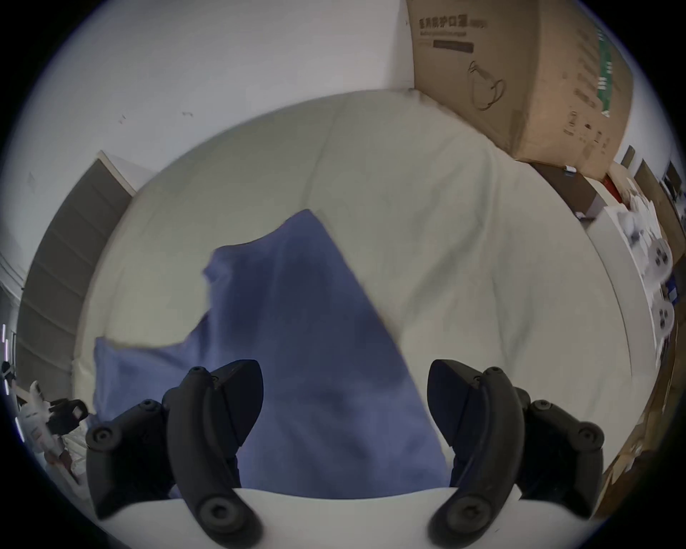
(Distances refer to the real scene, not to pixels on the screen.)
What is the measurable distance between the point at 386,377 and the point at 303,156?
362mm

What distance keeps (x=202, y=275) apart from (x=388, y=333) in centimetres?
23.9

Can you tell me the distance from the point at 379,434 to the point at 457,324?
4.39 inches

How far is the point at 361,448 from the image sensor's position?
0.12 metres

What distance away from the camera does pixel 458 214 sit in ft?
0.69

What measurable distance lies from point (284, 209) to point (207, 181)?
0.29m

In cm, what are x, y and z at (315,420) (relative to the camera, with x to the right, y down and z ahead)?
(-2.2, 11.5, 13.3)

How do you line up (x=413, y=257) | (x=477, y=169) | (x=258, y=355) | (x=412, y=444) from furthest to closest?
1. (x=477, y=169)
2. (x=413, y=257)
3. (x=258, y=355)
4. (x=412, y=444)

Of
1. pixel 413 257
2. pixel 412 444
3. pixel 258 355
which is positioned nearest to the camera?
pixel 412 444

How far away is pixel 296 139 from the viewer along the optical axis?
0.37 meters

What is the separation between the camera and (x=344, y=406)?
138 millimetres

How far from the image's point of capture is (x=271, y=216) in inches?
10.01

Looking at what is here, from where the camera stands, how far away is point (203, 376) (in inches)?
2.52

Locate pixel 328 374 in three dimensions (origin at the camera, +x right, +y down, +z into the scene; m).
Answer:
(-0.012, 0.080, 0.151)

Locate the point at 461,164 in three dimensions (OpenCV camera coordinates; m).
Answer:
(0.189, -0.176, 0.256)

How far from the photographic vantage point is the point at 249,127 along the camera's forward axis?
1.702ft

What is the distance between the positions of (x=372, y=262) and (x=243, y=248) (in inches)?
6.02

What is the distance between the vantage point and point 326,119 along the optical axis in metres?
0.41

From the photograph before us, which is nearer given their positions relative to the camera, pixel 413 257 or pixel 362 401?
pixel 362 401

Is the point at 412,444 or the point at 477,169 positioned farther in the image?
the point at 477,169

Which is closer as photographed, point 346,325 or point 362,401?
point 362,401

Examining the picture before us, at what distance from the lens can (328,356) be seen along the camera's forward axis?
158 millimetres

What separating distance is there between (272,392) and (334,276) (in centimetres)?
12.0
